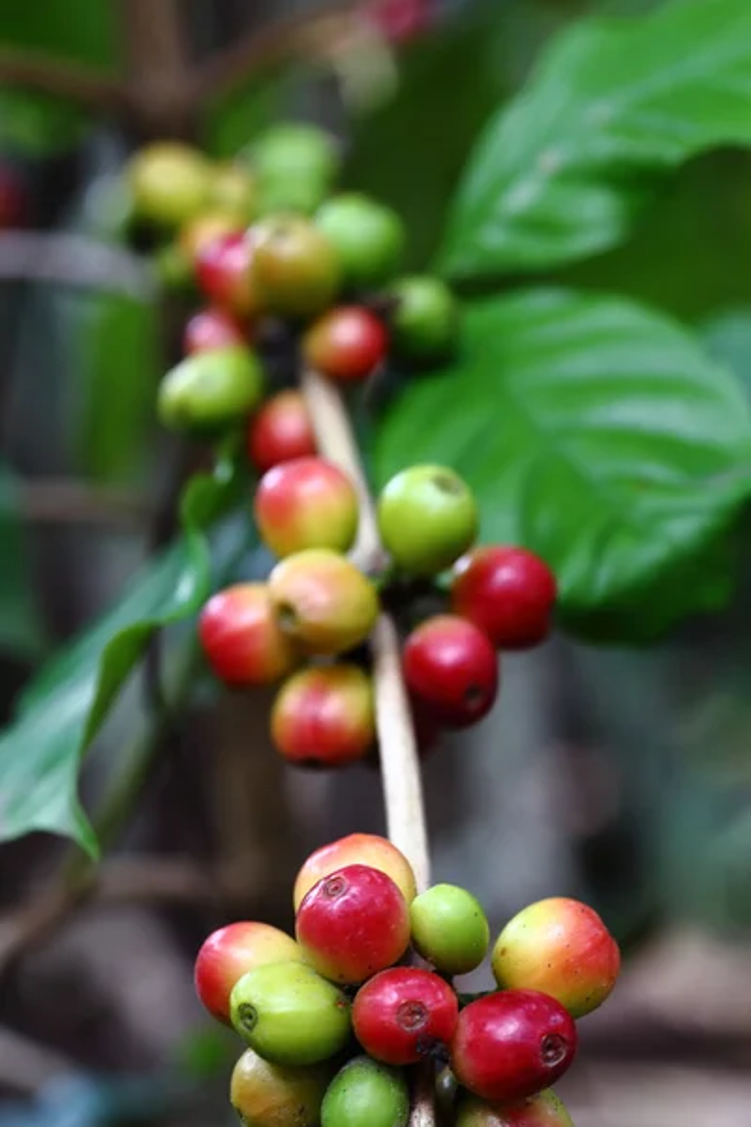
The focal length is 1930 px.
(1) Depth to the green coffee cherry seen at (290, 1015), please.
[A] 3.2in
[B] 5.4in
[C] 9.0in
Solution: C
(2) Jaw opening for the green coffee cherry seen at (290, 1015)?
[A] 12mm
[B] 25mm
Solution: A
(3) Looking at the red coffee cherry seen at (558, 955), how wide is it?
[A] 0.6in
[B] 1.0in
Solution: A
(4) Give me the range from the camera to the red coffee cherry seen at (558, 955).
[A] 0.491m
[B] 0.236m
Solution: B
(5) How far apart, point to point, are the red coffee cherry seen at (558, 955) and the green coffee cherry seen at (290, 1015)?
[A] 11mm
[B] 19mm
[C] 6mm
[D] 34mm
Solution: D
